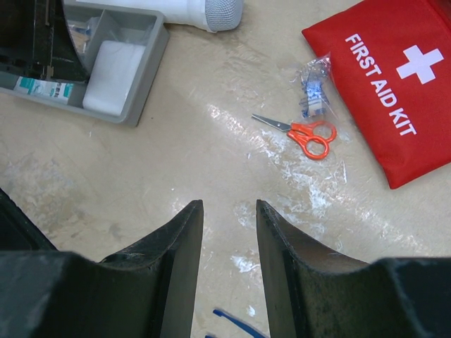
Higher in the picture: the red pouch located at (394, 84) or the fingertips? the red pouch located at (394, 84)
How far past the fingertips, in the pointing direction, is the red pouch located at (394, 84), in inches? about 6 inches
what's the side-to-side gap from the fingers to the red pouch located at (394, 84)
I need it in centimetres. right 15 centimetres
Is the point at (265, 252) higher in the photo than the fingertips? no
